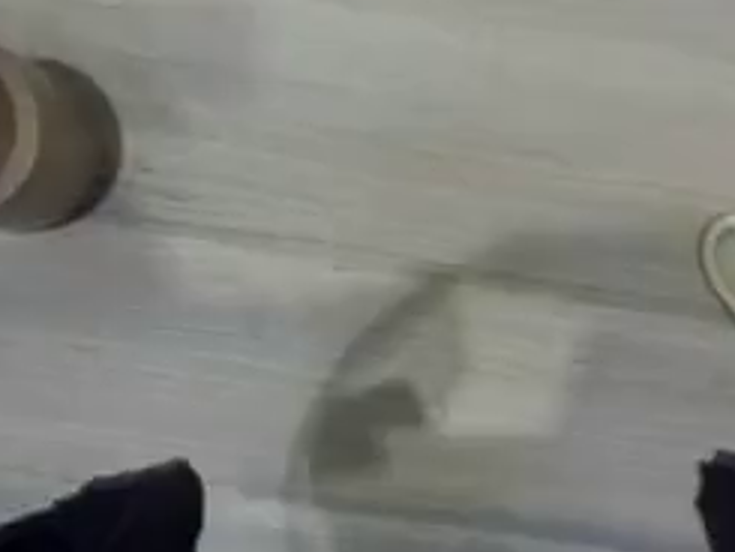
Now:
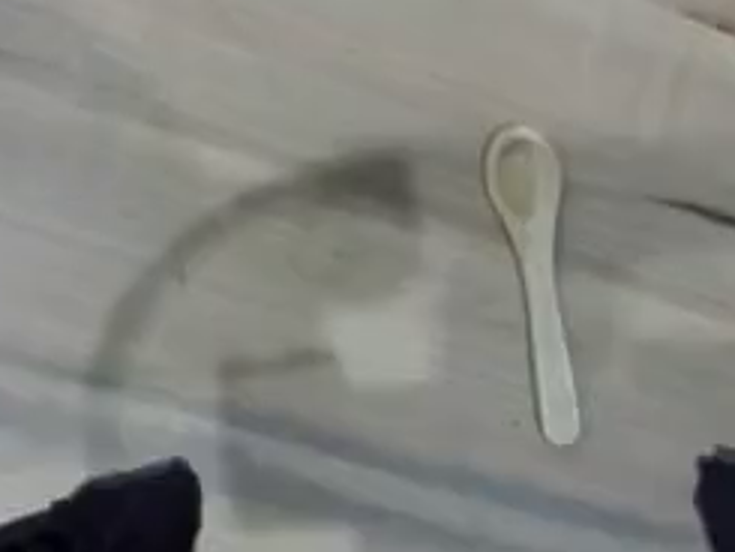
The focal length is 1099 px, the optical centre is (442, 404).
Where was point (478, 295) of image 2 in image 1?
[713, 377]
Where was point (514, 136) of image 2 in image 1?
[727, 225]
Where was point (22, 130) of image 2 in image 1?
[287, 298]
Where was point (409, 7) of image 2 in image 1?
[609, 128]
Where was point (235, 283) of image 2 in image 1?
[487, 401]
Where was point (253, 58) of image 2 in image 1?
[477, 199]
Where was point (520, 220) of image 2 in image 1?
out of view
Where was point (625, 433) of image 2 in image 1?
out of view
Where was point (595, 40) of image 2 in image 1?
out of view
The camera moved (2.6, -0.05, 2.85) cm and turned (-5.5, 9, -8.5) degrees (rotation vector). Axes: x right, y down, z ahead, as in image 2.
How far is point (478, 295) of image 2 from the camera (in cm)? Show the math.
Match in image 1: (713, 377)
Lens distortion: small
Without the rotation = (713, 377) rotated by (5.5, -9, 8.5) degrees = (545, 300)
Disparity in x = 545 - 478 = 67 px
Pixels from centre = 545 - 442 = 103 px
Depth = (focal length * move right - pixels from centre * move ahead) / disparity = (1099 * 2.6 - 103 * 2.85) / 67 = (2857.4 - 293.55) / 67 = 2563.85 / 67 = 38.3 cm
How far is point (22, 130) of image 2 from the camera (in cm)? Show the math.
Match in image 1: (287, 298)
Lens distortion: small
Without the rotation = (287, 298) rotated by (5.5, -9, 8.5) degrees = (129, 149)
Disparity in x = 129 - 22 = 107 px
Pixels from centre = 129 - 442 = -313 px
Depth = (focal length * move right - pixels from centre * move ahead) / disparity = (1099 * 2.6 - (-313) * 2.85) / 107 = (2857.4 - (-892.05)) / 107 = 3749.45 / 107 = 35.0 cm
